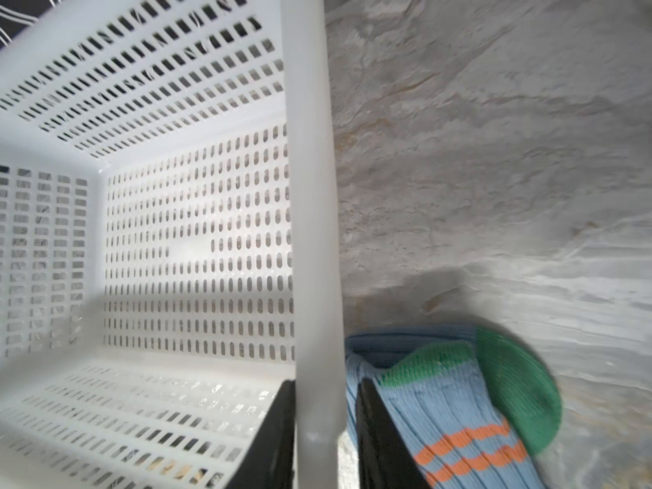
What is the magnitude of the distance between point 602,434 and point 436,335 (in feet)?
0.276

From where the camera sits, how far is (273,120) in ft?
0.725

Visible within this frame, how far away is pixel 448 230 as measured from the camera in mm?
167

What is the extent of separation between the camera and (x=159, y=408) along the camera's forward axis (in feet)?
0.582

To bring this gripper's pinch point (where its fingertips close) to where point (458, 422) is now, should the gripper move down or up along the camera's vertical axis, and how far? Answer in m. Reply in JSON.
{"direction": "down", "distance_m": 0.043}

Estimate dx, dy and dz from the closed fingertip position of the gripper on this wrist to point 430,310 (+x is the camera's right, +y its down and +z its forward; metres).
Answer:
(0.062, -0.011, 0.072)

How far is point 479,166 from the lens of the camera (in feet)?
0.533

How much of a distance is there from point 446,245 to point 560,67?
0.111m

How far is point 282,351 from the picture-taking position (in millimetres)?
204

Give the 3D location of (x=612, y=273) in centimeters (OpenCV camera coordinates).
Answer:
(14.4, 1.4, 13.5)

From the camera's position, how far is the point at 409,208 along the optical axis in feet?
0.581

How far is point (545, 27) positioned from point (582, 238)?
0.377 ft

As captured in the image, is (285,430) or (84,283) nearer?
(285,430)

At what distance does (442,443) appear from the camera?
0.155m

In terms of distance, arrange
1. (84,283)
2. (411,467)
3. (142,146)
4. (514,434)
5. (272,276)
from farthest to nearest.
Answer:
(84,283) → (142,146) → (272,276) → (514,434) → (411,467)

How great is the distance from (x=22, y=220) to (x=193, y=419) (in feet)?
0.765

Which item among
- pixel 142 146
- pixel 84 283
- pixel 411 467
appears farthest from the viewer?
pixel 84 283

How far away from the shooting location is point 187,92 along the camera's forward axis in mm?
201

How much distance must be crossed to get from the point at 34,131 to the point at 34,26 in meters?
0.110

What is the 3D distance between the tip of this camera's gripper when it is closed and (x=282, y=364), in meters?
0.117

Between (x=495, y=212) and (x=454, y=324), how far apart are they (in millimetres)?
66

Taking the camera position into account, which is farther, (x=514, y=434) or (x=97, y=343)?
(x=97, y=343)

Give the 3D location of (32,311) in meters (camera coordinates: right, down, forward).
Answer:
(-0.249, 0.053, 0.237)

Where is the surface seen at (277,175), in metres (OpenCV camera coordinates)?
(-0.039, -0.051, 0.219)

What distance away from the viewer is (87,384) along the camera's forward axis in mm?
215

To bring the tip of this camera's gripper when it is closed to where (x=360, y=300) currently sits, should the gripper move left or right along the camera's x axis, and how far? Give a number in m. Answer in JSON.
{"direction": "right", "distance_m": 0.021}

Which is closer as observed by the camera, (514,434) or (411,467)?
(411,467)
